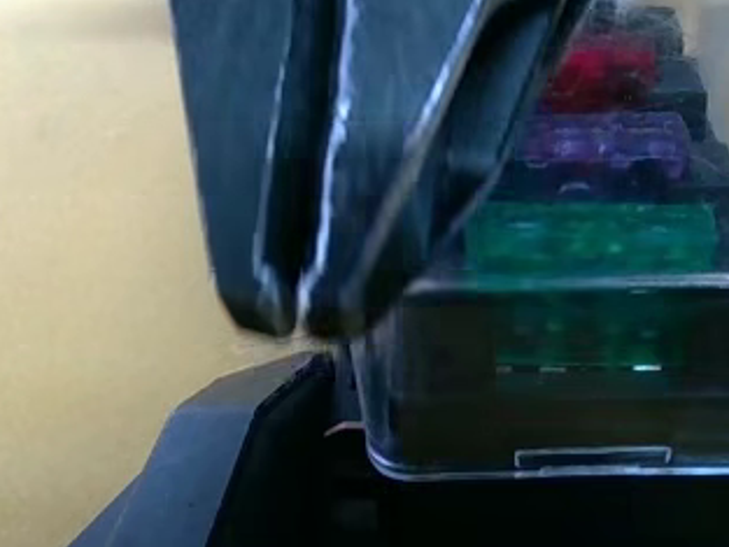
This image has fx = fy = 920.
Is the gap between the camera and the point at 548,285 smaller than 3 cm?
no

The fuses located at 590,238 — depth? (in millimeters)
66 mm.

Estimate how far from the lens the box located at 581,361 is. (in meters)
Roughly 0.068 m.

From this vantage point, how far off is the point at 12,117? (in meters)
That's 0.164 m.

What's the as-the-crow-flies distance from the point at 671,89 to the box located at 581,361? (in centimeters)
Around 2.8 cm.

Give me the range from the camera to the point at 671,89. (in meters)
Somewhere near 0.079 m.

